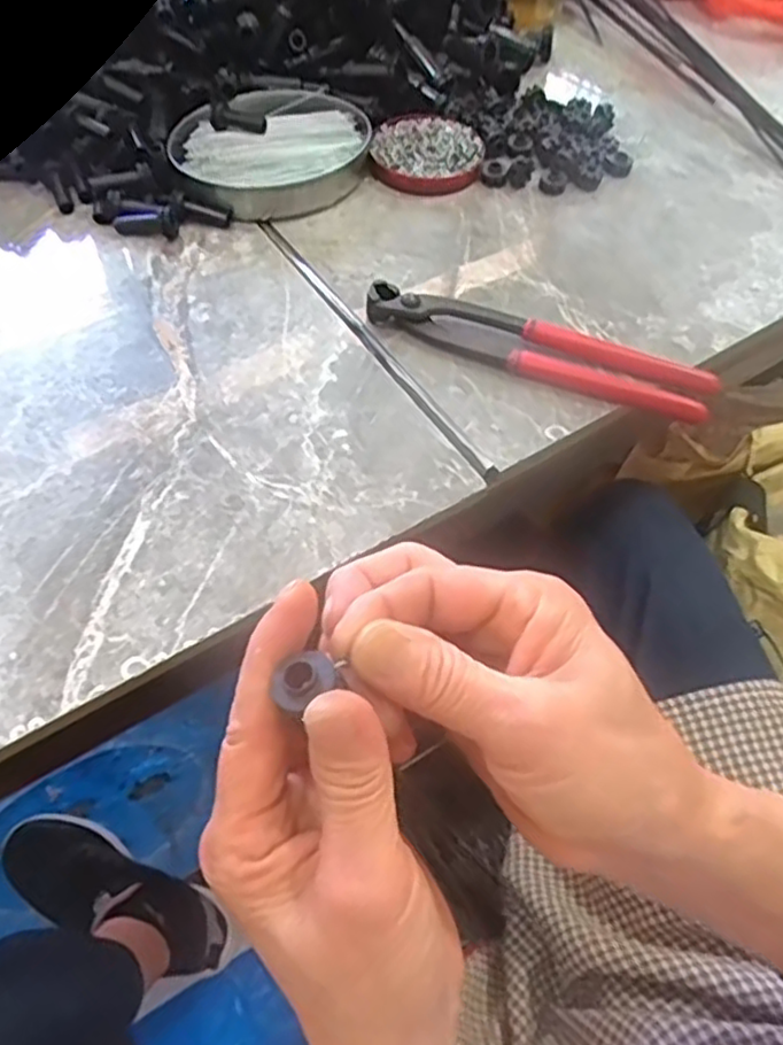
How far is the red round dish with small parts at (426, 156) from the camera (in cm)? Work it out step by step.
Edge pixels: (368, 156), (484, 156)
True size ≈ 8.3 cm
Size in the image = 484 − 368 = 116 px
Focal length ≈ 740 px
Distance from the camera = focal length × true size / size in the image = 740 × 8.3 / 116 = 52.9 cm
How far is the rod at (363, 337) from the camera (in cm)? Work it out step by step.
Edge pixels: (261, 222), (494, 480)
True size ≈ 20.7 cm
Size in the image = √((494 − 261)² + (480 − 222)²) = 348 px
Distance from the camera = focal length × true size / size in the image = 740 × 20.7 / 348 = 44.0 cm
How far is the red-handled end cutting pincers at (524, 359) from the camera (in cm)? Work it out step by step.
Edge pixels: (367, 301), (708, 406)
True size ≈ 20.7 cm
Size in the image = √((708 − 367)² + (406 − 301)²) = 357 px
Distance from the camera = focal length × true size / size in the image = 740 × 20.7 / 357 = 42.9 cm
